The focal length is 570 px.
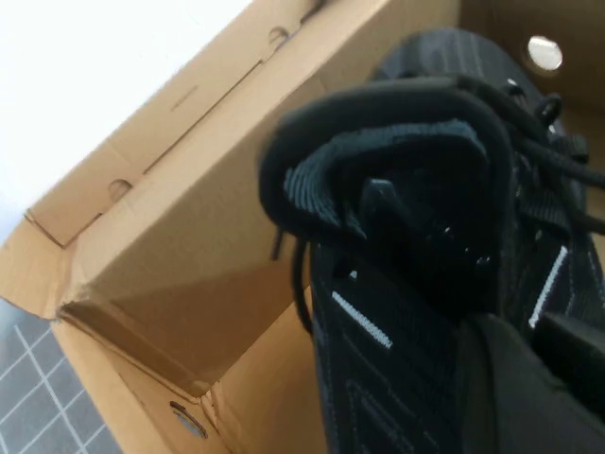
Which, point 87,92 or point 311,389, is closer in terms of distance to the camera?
point 311,389

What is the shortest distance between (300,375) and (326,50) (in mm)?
189

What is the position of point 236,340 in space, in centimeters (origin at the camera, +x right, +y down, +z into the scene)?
(-3.9, 6.2, 35.6)

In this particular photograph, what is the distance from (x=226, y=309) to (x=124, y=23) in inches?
10.11

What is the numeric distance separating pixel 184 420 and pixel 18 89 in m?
0.28

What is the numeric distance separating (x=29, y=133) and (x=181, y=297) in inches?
8.72

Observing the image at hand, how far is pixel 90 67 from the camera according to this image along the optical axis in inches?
17.76

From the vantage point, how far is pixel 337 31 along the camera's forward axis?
339 millimetres

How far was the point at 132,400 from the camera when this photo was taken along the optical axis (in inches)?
9.94

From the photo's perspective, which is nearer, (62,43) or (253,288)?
(253,288)

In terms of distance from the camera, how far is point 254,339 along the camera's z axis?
365 mm

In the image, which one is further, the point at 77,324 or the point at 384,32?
the point at 384,32

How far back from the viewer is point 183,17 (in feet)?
1.57

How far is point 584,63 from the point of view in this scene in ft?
1.15

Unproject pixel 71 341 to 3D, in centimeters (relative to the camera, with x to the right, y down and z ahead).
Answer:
(-10.6, 4.8, 27.0)

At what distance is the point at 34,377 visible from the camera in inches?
18.37

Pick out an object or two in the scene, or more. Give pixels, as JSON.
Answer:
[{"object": "shoe", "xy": [425, 189]}]

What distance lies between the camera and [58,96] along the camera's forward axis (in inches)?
17.54
